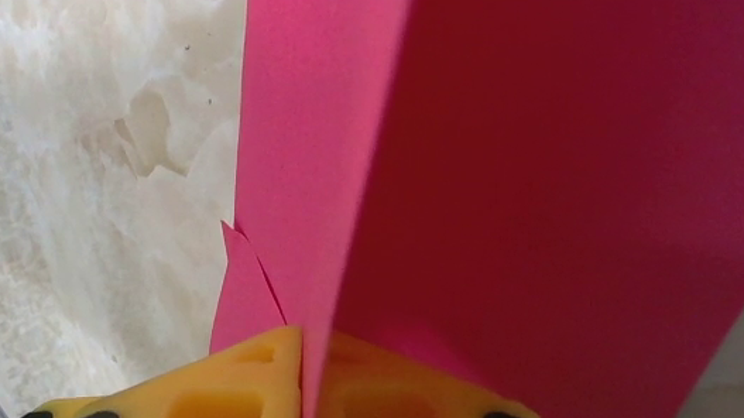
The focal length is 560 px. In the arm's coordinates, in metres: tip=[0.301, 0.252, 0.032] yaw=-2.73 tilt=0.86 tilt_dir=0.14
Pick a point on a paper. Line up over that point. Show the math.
Paper: pixel (458, 81)
Spot straight below the gripper: (350, 328)
Offset right in the picture ≈ 0.017 m
Offset up in the picture ≈ 0.047 m
Picture right, in the arm's axes = (cos(yaw), sin(yaw)) = (cos(-2.73), sin(-2.73)) = (-0.916, -0.400)
Picture up, in the arm's axes = (-sin(yaw), cos(yaw)) = (0.400, -0.916)
Move = offset right × picture right + offset up × picture up = 0.017 × (-0.916, -0.400) + 0.047 × (0.400, -0.916) = (0.003, -0.050) m
Target = tip + move = (0.301, 0.252) + (0.003, -0.050) = (0.304, 0.202) m
Length of the move = √(0.003² + (-0.050)²) = 0.050 m
Lined up to begin with (within 0.02 m)? 0.050 ≥ 0.02, so no
